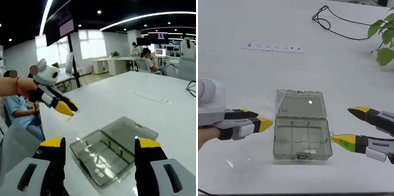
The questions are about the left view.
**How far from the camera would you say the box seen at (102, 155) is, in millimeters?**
around 263 mm

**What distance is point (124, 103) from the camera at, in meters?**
around 0.528 m

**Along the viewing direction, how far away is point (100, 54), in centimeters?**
around 535.3 cm

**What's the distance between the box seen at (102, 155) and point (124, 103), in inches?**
around 12.9 in

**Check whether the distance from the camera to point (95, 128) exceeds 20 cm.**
yes

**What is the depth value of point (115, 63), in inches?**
around 152.6 in

